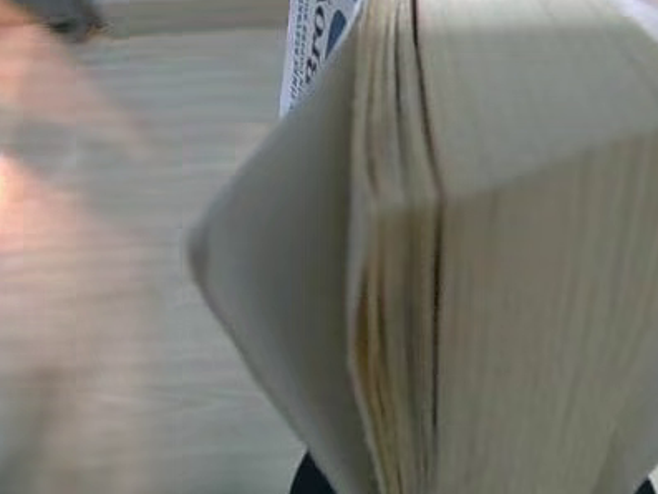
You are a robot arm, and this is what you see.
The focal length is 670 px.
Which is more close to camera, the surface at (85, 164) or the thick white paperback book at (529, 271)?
The thick white paperback book at (529, 271)
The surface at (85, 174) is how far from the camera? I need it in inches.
35.1 inches
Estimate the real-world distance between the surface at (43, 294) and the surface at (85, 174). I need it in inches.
6.4 inches
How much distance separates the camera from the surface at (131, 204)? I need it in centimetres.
86.9 centimetres
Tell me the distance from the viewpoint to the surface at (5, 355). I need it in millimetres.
797 millimetres
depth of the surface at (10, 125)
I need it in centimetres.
92.9 centimetres
